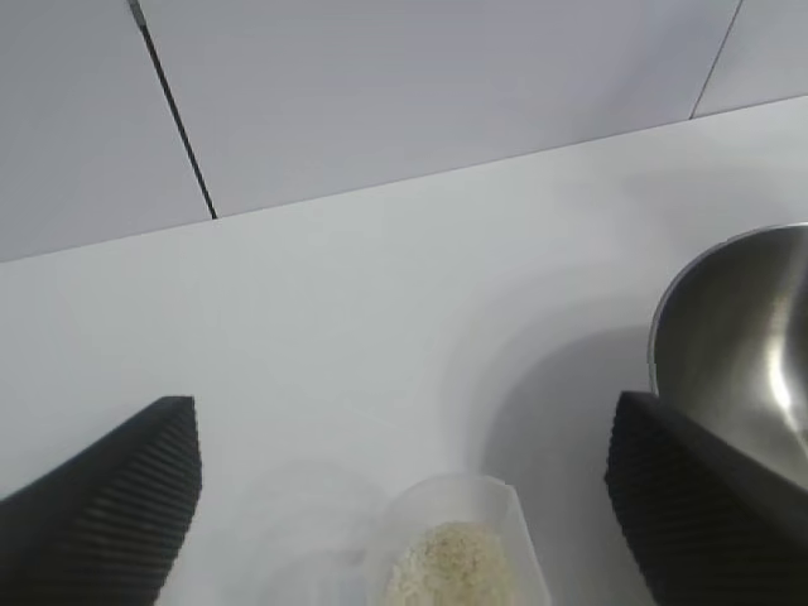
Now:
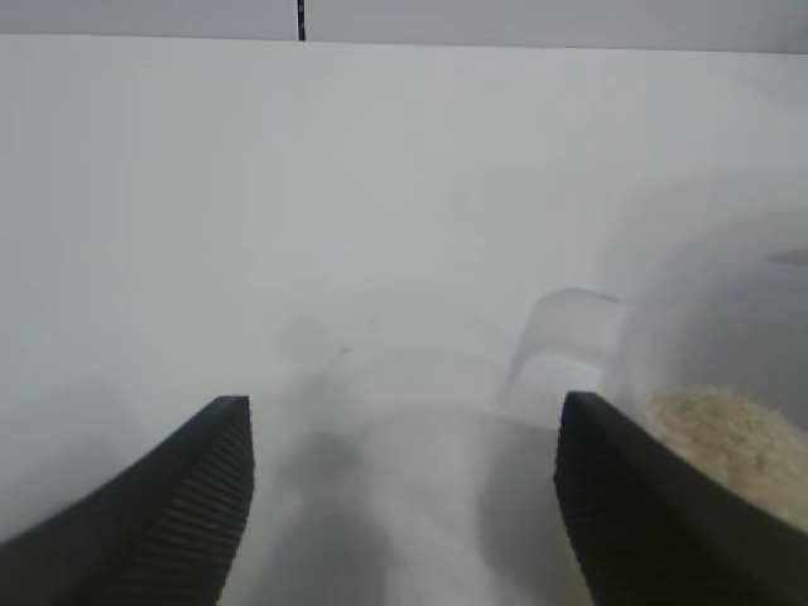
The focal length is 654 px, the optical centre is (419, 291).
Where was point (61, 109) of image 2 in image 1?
[27, 340]
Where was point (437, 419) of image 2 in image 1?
[333, 539]
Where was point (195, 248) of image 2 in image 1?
hidden
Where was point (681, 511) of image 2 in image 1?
on the gripper
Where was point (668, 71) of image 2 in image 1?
[488, 188]
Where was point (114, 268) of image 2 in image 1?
hidden
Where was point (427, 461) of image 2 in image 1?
[329, 571]
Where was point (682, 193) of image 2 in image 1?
[497, 307]
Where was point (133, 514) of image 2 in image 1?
on the gripper
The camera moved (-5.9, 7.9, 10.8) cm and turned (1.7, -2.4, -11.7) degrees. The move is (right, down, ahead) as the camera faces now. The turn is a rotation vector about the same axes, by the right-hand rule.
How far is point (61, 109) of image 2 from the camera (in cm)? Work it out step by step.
Same point in image 1: (27, 340)
Lens distortion: small
With the camera's turn undone = (27, 340) rotated by (-1.7, 2.4, 11.7) degrees = (59, 282)
Disparity in y = 282 - 109 = 173 px
Pixels from centre = 282 - 291 = -9 px
Depth = (focal length * move down - pixels from centre * move ahead) / disparity = (654 * 7.9 - (-9) * 10.8) / 173 = (5166.6 - (-97.2)) / 173 = 5263.8 / 173 = 30.4 cm
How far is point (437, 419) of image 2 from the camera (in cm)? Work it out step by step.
Same point in image 1: (333, 539)
Lens distortion: small
With the camera's turn undone = (333, 539) rotated by (-1.7, 2.4, 11.7) degrees = (309, 540)
Disparity in x = 309 - 437 = -128 px
Pixels from centre = 309 - 419 = -110 px
Depth = (focal length * move right - pixels from centre * move ahead) / disparity = (654 * (-5.9) - (-110) * 10.8) / (-128) = (-3858.6 - (-1188)) / (-128) = -2670.6 / (-128) = 20.9 cm
